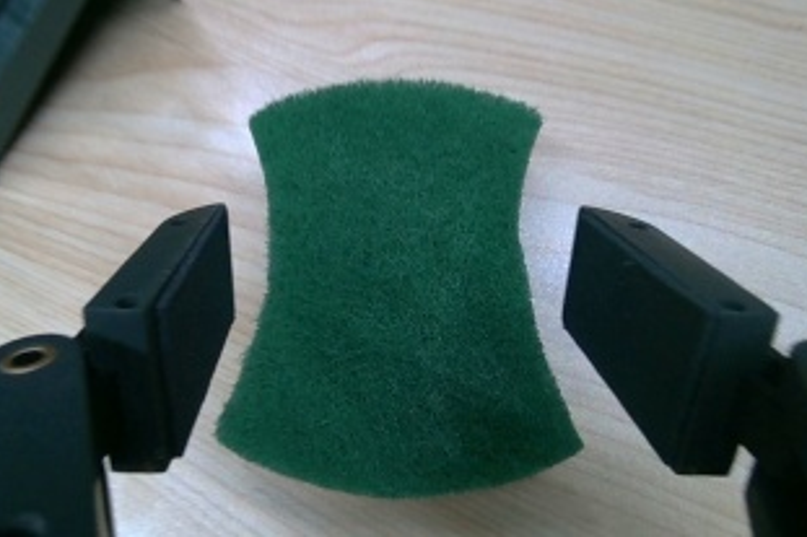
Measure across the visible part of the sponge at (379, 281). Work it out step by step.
Actual span ≈ 9.9 cm
Endpoints: (355, 83), (406, 497)
Apparent span = √((406 − 355)² + (497 − 83)²) = 417 px
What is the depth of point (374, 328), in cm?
12.1
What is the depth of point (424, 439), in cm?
11.4
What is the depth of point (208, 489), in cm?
14.1
